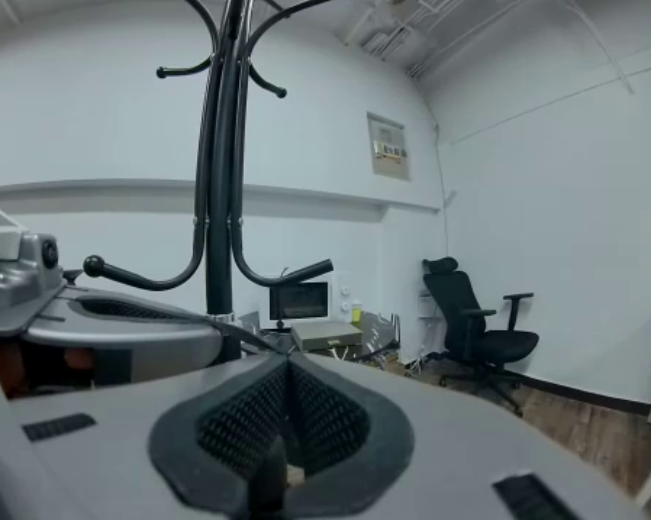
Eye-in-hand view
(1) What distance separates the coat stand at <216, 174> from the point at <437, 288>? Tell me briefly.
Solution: My estimate is 6.0 ft.
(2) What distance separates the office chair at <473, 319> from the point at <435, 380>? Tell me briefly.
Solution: My estimate is 2.3 ft.
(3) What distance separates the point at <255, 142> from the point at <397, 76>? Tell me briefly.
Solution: My estimate is 5.9 ft.
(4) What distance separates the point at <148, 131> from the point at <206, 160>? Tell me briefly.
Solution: My estimate is 4.0 ft.
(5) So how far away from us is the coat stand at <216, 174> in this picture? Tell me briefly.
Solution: It's about 0.7 ft away.
